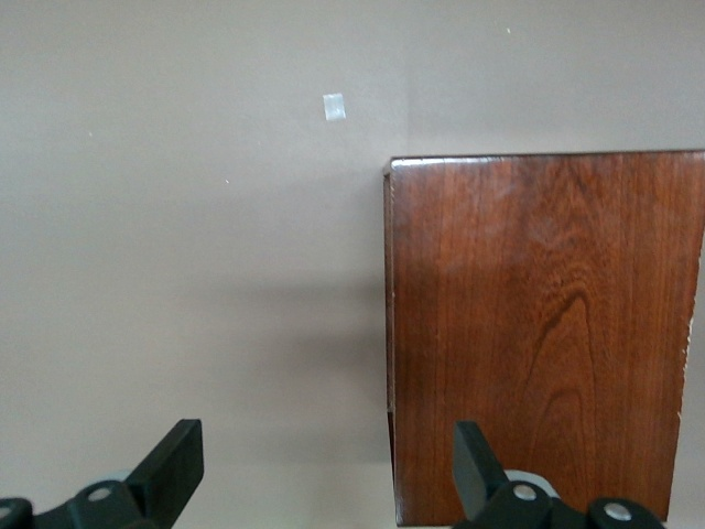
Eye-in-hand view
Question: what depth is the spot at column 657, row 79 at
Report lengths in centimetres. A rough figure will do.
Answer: 52 cm or so.

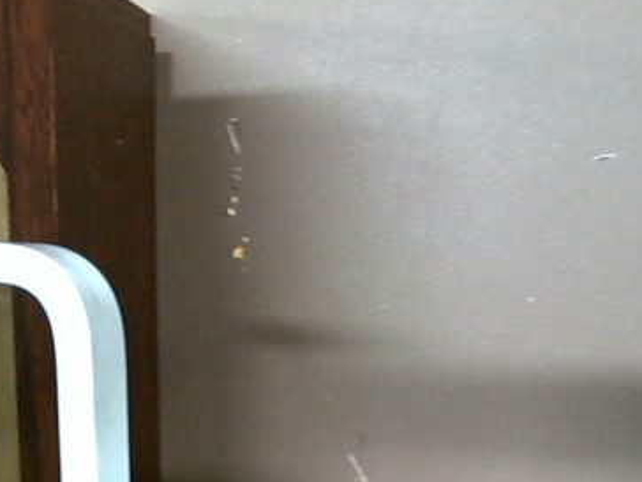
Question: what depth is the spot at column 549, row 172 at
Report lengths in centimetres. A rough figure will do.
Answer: 24 cm or so.

